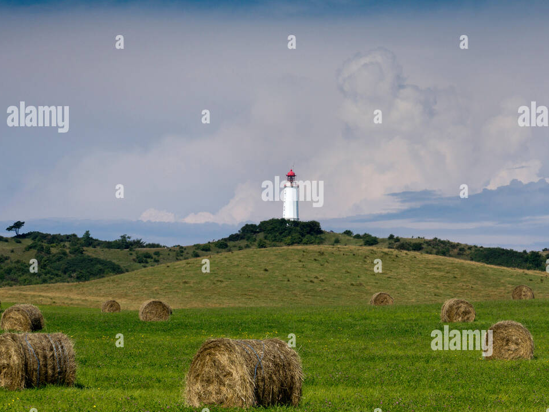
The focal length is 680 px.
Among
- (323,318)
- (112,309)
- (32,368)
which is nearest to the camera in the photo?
(32,368)

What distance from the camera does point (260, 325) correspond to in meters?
48.4

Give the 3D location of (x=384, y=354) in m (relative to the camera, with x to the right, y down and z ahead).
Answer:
(5.21, 7.06, 32.28)

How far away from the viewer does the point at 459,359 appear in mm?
30030

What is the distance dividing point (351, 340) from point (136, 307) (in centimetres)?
4263

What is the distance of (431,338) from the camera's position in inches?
1543

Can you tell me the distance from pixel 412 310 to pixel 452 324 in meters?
11.2

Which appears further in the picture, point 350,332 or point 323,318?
point 323,318

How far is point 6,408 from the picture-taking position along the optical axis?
1753 cm

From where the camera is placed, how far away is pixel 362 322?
161 feet

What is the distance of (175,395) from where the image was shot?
808 inches

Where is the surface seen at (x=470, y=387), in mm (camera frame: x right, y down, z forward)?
(6469, 6007, 22337)

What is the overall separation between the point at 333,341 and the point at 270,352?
2132 cm

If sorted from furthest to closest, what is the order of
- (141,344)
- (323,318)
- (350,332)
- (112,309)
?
1. (112,309)
2. (323,318)
3. (350,332)
4. (141,344)

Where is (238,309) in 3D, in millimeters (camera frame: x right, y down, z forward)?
(-3440, 10047, 66189)

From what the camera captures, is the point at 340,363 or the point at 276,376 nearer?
the point at 276,376

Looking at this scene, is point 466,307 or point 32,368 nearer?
point 32,368

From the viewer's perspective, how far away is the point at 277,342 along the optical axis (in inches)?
738

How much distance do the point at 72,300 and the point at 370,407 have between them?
221 ft

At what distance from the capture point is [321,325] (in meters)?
48.1

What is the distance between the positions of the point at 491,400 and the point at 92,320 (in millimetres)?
36634

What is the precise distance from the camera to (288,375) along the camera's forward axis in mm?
18056

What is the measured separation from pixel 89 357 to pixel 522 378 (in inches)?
715
